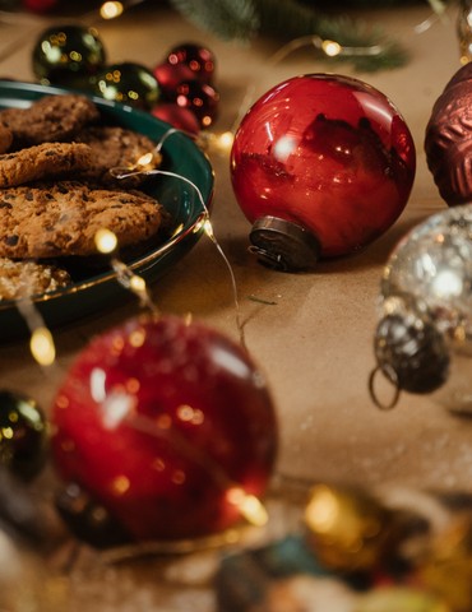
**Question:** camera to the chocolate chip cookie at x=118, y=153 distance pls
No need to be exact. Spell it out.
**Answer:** sixty-four centimetres

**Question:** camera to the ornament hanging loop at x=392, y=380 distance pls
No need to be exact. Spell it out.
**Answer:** fifty-one centimetres

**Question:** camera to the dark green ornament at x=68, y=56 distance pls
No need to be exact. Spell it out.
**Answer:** seventy-six centimetres

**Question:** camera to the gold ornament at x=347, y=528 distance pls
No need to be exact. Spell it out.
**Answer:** forty-six centimetres

